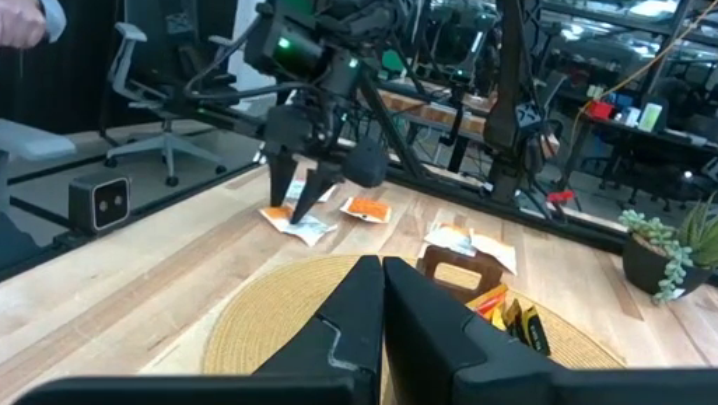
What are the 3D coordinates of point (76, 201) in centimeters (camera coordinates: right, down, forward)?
(-25.3, -0.1, 39.8)

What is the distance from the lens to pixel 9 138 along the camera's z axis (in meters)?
0.778

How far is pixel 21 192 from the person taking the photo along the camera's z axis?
228.4 centimetres

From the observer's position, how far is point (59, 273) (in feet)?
1.180

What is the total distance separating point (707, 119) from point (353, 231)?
4.157 m

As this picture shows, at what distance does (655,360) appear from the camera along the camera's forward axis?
448 mm

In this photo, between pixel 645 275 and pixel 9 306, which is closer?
pixel 9 306

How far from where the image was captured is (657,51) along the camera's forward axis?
12.846 feet

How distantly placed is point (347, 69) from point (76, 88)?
285.1 cm

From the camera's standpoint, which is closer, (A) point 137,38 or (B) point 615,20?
(A) point 137,38

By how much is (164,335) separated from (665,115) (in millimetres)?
4268

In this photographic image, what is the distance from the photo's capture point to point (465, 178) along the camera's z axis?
0.833m

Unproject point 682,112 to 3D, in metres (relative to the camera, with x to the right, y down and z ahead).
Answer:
(2.575, -0.714, 3.662)

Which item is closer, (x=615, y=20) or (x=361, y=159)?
(x=361, y=159)

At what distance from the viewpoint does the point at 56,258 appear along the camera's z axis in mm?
378

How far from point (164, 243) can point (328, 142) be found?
204mm

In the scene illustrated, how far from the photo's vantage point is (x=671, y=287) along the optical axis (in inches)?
22.13

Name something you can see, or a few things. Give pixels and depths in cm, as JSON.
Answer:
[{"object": "sachet", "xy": [300, 229], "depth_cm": 53.5}]
